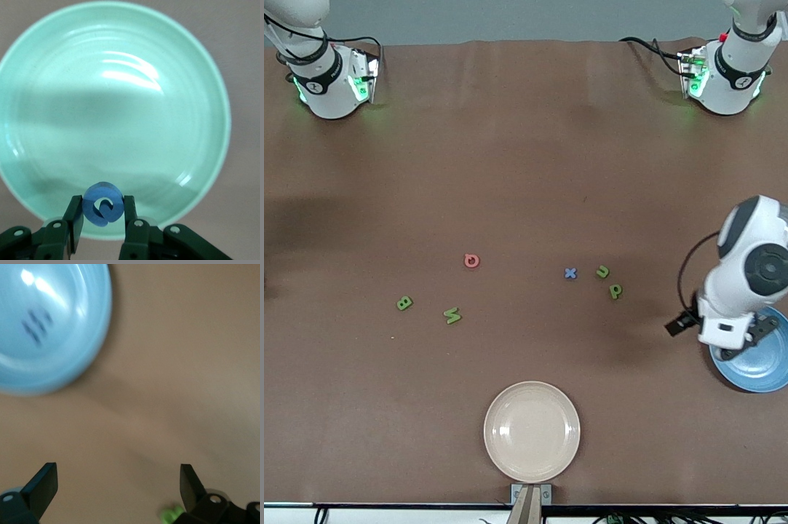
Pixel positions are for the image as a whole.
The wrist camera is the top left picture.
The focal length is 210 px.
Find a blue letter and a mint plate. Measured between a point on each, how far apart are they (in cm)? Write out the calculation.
Blue letter: at (101, 203), depth ≈ 14.6 cm
Mint plate: at (50, 118), depth ≈ 19.3 cm
Gap in the image plane ≈ 8.0 cm
Depth gap = 19.3 - 14.6 = 4.7 cm
Total distance = sqrt(gap in the image plane^2 + depth gap^2) = sqrt(8.0^2 + 4.7^2) = 9.3 cm
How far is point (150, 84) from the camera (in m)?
0.185
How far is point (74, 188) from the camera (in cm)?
20.5
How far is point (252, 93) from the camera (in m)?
0.187
